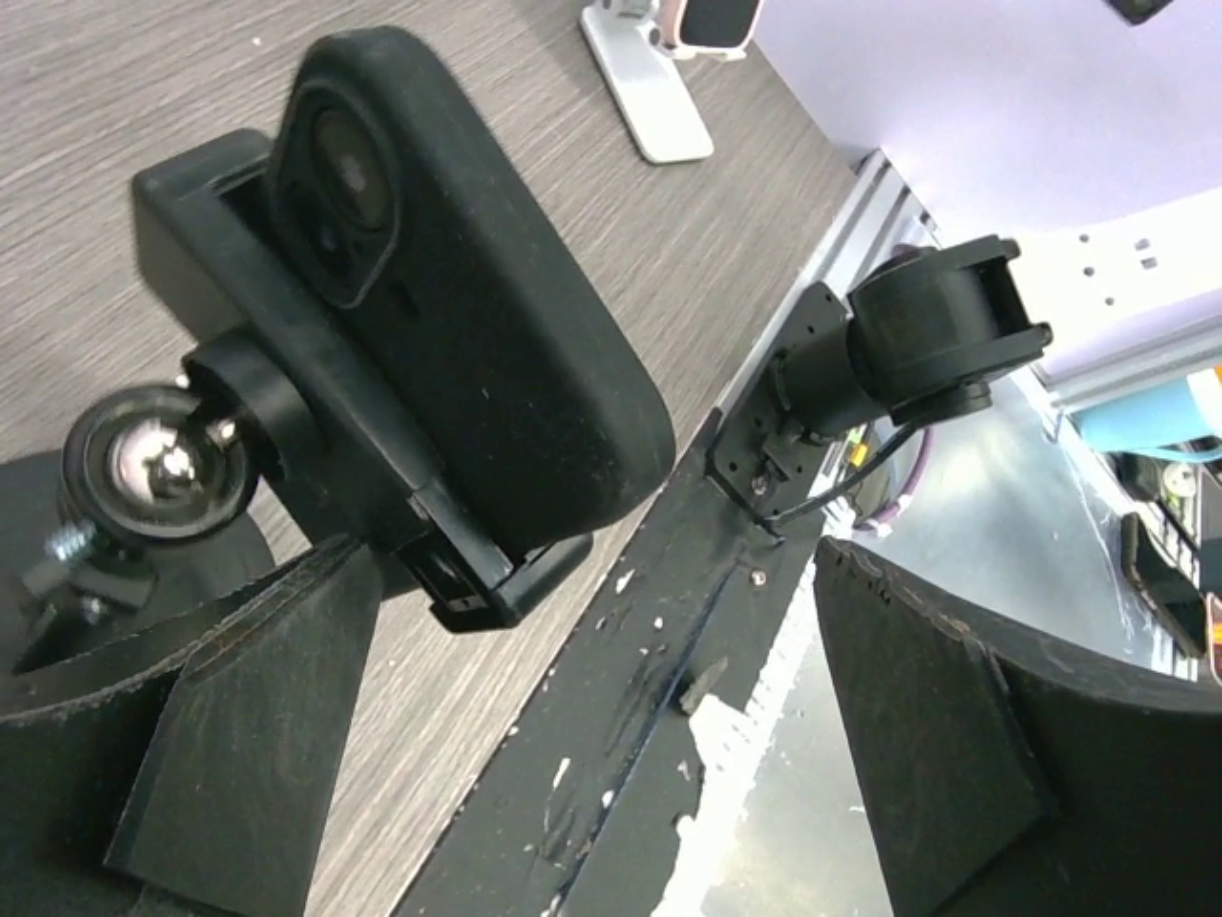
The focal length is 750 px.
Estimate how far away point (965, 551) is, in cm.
55.9
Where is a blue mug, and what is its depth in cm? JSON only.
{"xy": [1165, 415], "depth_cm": 68.0}
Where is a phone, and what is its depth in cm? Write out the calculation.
Position in the image: (405, 218)
Edges: (301, 66), (606, 523)
Size in pixels = sqrt((606 - 301)^2 + (523 - 66)^2) = 549 px
True size ≈ 7.8 cm
Depth = focal length * true size / size in pixels = 750 * 7.8 / 549 = 10.7 cm
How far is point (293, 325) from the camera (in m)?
0.123
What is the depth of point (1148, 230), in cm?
36.4
